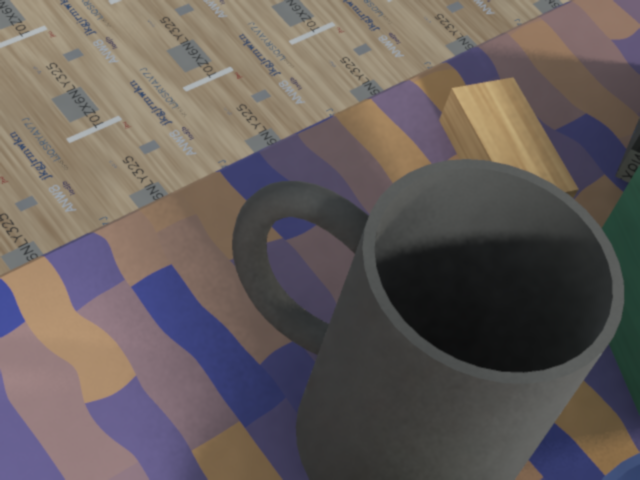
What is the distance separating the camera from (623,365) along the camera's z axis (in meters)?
0.445

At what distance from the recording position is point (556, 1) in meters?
1.892

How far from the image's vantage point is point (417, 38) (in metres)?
1.798

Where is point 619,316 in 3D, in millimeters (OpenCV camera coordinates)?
(74, 19, 342)

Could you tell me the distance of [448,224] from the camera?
381mm

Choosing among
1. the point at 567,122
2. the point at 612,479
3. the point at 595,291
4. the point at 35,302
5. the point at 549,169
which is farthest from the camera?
the point at 567,122

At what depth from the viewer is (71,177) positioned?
61.47 inches

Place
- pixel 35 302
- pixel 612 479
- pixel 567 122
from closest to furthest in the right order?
pixel 612 479 < pixel 35 302 < pixel 567 122

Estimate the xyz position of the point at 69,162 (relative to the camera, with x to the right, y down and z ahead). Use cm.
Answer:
(-28.6, -8.9, 157.3)

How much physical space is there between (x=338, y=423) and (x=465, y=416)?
47 mm

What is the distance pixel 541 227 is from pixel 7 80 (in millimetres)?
1338

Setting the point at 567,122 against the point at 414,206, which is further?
the point at 567,122

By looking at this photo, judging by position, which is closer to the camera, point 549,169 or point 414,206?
point 414,206

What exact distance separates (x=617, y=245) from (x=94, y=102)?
4.119 feet

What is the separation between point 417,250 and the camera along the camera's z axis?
389 mm

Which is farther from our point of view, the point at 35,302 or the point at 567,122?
the point at 567,122

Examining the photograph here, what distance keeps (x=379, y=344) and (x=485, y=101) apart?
17.0 cm

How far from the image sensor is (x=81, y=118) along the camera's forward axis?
161.4 centimetres

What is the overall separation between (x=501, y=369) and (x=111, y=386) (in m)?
0.117

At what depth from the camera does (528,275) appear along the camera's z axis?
15.21 inches

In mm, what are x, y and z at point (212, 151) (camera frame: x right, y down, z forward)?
(-127, -104, 1622)

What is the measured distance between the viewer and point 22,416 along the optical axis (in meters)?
0.399

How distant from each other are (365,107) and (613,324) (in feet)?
0.584
